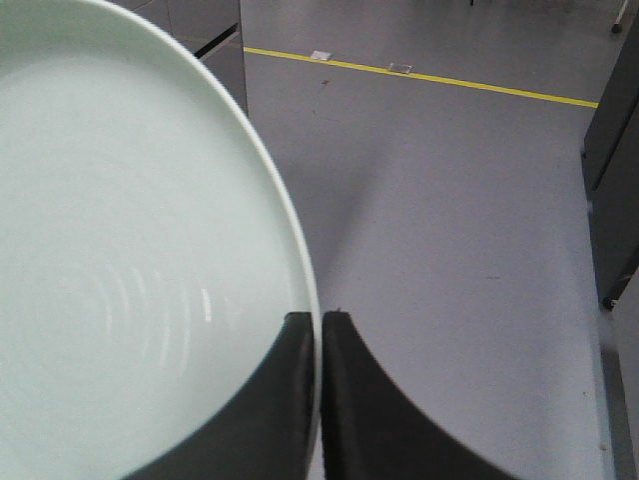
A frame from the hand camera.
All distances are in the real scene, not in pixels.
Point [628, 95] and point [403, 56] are 4.7 ft apart.
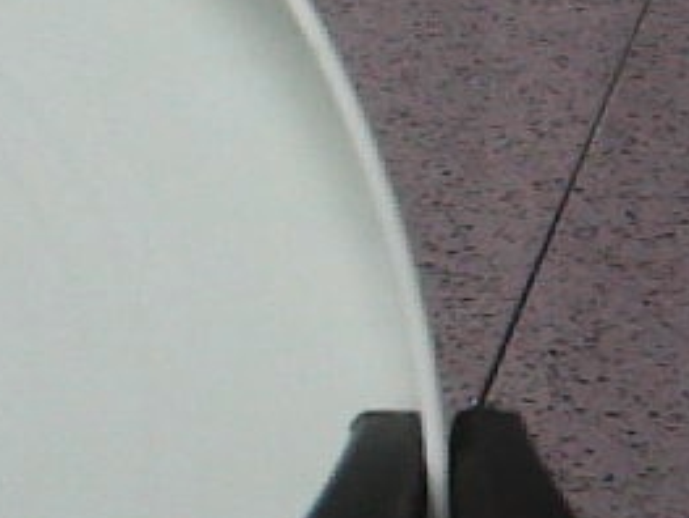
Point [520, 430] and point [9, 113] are 0.2 ft apart.
